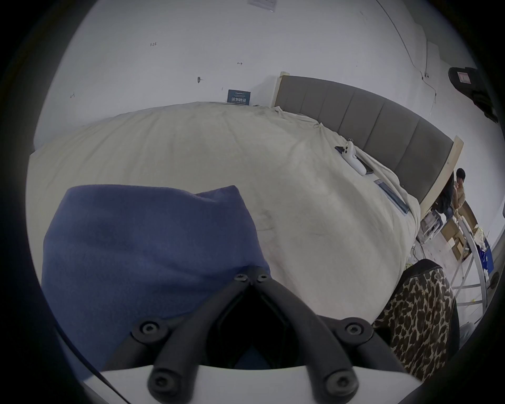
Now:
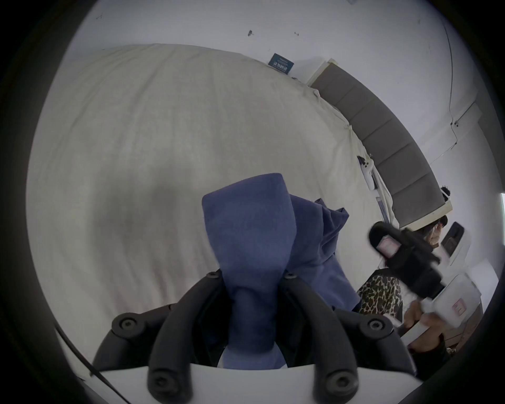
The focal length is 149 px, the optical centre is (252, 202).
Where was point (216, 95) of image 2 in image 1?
[145, 140]
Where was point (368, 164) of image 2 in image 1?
[347, 148]
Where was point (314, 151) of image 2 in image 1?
[255, 154]
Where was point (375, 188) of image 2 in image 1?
[370, 172]
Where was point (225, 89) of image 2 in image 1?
[157, 133]
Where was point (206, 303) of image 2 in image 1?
on the gripper
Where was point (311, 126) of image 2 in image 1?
[258, 135]
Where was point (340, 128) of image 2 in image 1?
[306, 128]
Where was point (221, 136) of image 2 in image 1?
[132, 171]
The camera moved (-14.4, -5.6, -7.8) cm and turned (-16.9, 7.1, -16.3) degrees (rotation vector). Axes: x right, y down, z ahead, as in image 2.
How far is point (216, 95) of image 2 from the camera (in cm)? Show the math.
In image 1: (145, 140)
Lens distortion: too large to triangulate
Depth by eye ≈ 25.8 cm
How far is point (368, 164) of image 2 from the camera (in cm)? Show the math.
In image 1: (347, 148)
Lens distortion: too large to triangulate
Depth by eye ≈ 47.6 cm
